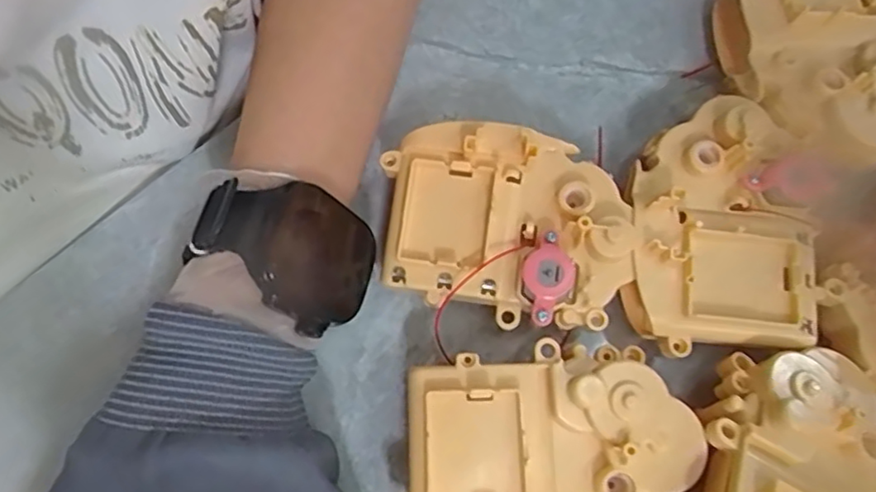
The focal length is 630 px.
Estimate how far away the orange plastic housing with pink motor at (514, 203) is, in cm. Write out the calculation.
Opposite edges: (387, 230), (634, 230)
Physical size ≈ 9.6 cm
Apparent size = 634 − 387 = 247 px
Depth = focal length × physical size ÷ apparent size = 630 × 9.6 ÷ 247 = 24.5 cm
